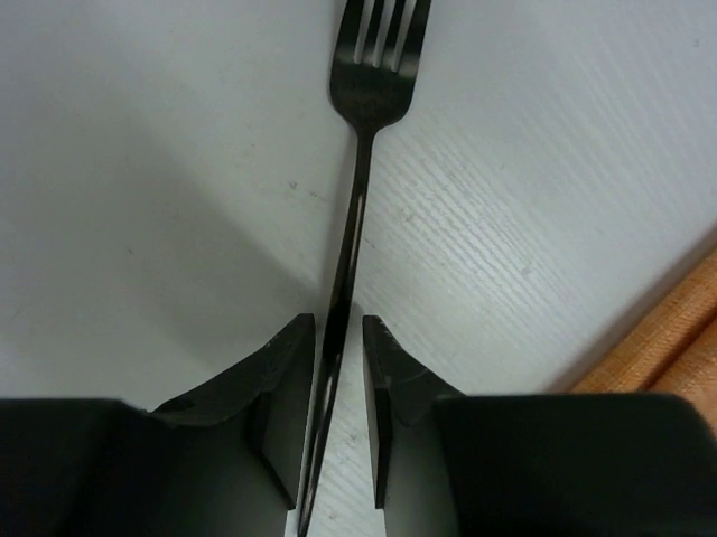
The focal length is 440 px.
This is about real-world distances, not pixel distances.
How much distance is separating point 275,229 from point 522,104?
0.093 m

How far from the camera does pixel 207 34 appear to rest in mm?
127

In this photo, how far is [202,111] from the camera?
0.132 meters

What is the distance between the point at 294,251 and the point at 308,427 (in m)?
0.066

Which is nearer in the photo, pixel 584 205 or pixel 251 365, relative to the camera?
pixel 251 365

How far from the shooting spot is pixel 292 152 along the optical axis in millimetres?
139

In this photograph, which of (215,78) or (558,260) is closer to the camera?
(215,78)

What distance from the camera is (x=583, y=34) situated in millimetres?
144

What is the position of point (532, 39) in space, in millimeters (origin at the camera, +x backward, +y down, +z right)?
(-142, -77, 56)

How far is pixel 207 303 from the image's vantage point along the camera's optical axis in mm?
145

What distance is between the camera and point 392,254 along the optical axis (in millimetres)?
152

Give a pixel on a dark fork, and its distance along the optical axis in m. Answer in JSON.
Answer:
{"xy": [361, 169], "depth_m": 0.140}

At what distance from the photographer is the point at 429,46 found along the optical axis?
0.138 meters

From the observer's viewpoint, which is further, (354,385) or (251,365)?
(354,385)

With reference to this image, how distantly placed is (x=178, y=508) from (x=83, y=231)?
0.119 metres

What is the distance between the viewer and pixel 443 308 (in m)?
0.159

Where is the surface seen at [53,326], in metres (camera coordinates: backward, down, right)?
(-0.138, 0.016, -0.098)

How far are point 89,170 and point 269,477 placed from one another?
0.366 ft
